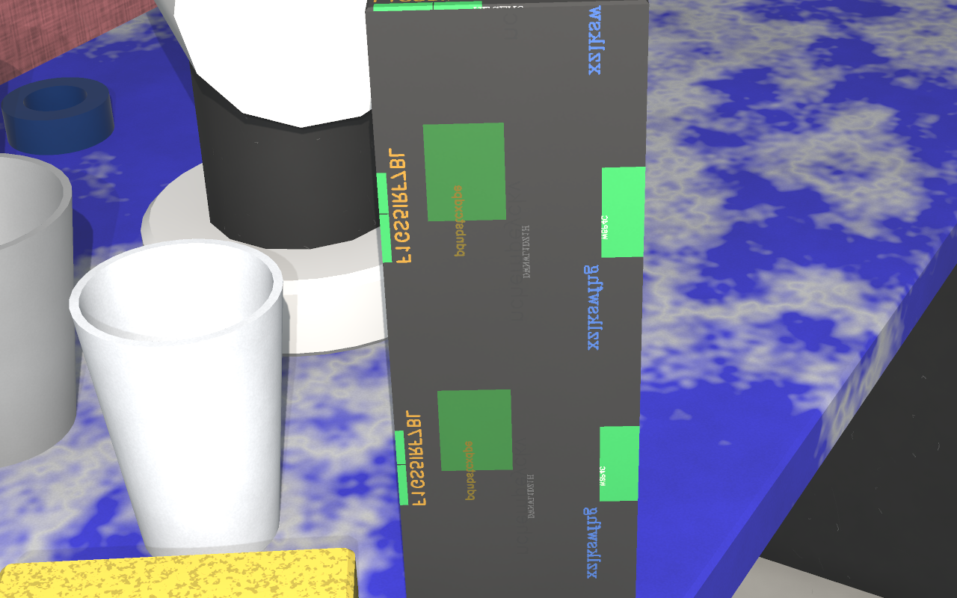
1. What is the Euclidean distance between point (554, 362) and the cup at pixel (190, 391)?
1. 49.6 centimeters 2. 23.8 centimeters 3. 11.4 centimeters
3
2. How far is point (67, 42) away from point (463, 300)?
1. 152.6 centimeters 2. 86.8 centimeters
2
3. depth of point (67, 42) relative to point (554, 362), how much more
1. 77.9 centimeters 2. 138.3 centimeters
1
